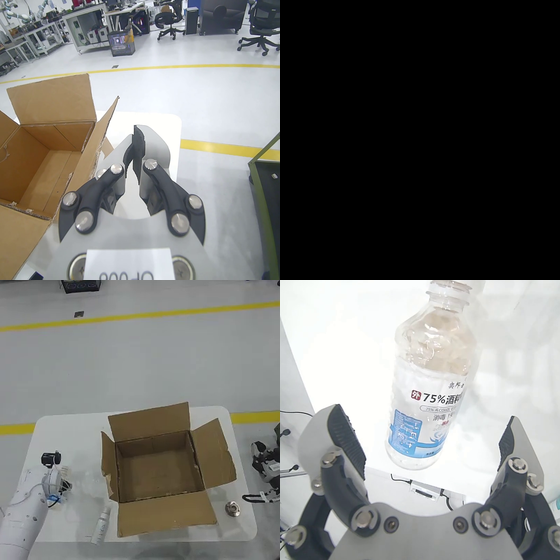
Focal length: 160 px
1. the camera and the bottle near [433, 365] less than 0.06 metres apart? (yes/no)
No
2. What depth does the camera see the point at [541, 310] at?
The camera is separated from the point at [541, 310] by 0.115 metres.
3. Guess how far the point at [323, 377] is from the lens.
The camera is separated from the point at [323, 377] by 0.231 metres.
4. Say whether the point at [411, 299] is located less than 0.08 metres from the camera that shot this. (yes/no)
No
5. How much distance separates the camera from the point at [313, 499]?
The z-distance from the camera to the point at [313, 499] is 0.086 metres.
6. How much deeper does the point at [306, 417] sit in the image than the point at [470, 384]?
Subtracting the depth of the point at [470, 384] from that of the point at [306, 417] gives 1.218 metres.
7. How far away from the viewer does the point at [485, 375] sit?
The point at [485, 375] sits 0.159 metres from the camera.
